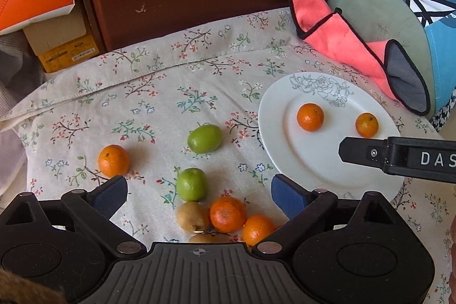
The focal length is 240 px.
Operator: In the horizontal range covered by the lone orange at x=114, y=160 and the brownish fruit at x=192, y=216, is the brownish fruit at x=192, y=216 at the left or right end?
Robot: Right.
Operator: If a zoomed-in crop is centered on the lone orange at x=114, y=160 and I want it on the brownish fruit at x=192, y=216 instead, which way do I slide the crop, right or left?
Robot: Right.
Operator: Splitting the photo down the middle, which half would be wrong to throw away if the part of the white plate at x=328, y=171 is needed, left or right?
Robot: Right.
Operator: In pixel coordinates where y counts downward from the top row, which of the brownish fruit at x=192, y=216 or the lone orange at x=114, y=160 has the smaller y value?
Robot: The lone orange.
